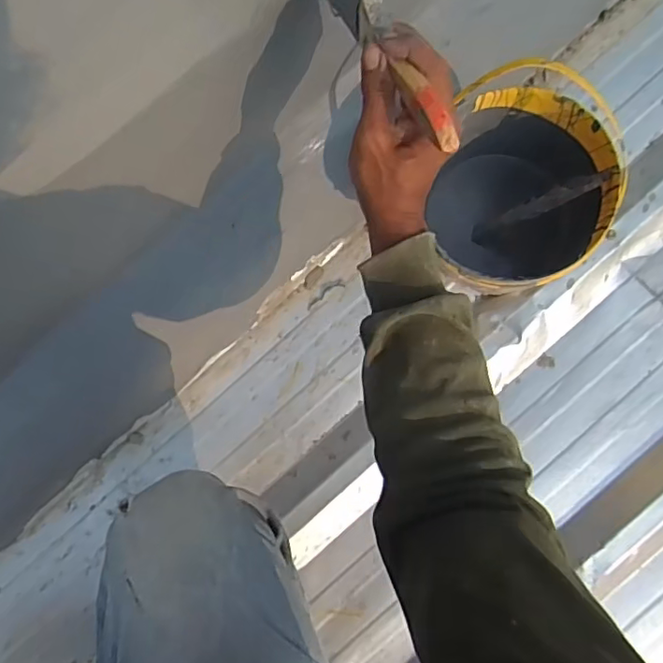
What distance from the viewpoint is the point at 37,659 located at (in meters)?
0.743

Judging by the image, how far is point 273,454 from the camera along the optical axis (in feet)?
2.392

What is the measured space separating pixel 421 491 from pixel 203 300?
1.206ft

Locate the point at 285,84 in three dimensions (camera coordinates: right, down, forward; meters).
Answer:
(-0.045, -0.243, 0.557)

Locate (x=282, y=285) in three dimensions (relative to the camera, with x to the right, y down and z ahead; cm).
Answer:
(-6.2, -5.9, 73.2)

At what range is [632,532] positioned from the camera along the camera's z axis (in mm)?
660

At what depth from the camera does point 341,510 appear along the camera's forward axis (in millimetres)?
714

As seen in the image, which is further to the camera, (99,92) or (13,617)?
(13,617)

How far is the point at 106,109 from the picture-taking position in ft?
1.338

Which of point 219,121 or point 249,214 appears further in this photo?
point 249,214

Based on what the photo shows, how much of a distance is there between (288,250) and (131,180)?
0.247 meters

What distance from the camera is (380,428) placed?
1.430 ft

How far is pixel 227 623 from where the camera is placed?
0.438 m

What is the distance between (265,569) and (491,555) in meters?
0.202

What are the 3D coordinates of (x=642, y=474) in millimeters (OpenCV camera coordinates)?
(367, 168, 698)

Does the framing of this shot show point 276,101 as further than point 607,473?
No

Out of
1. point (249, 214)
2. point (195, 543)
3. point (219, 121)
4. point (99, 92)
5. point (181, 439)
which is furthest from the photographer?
point (181, 439)

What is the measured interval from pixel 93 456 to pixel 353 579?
0.359 meters

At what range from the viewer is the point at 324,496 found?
0.710 m

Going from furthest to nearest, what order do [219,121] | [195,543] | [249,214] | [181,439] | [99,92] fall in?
[181,439] → [249,214] → [219,121] → [195,543] → [99,92]

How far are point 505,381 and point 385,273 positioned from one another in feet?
1.148

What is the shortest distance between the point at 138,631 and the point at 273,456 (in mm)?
311

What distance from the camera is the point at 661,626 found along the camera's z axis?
0.689m
